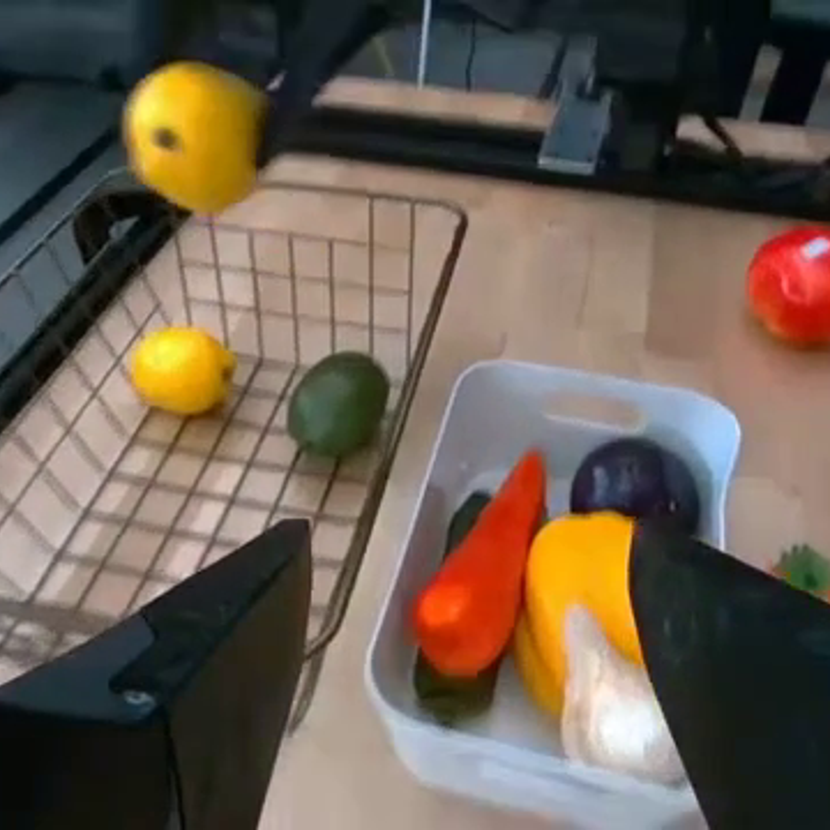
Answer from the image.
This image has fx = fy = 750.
- Mirror the photo across its vertical centre line. From the dark green avocado, which way is the orange carrot now, left or right? Format: JSON
- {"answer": "left"}
- Placing a thin print of this photo face up on a lightbox and looking down, which side would the purple ball appear on: left or right? Format: JSON
- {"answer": "right"}
- Which edge of the photo, right or left, is the purple ball farther from? Format: JSON
- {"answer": "left"}
- If the picture were mirrored top-to-bottom, would the orange carrot then sit nearer the top edge than the dark green avocado? Format: JSON
- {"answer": "yes"}
- As the camera sees it, on which side, right or left, is the orange carrot free to be touched without a sideways swipe also catching the dark green avocado? Format: JSON
- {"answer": "right"}
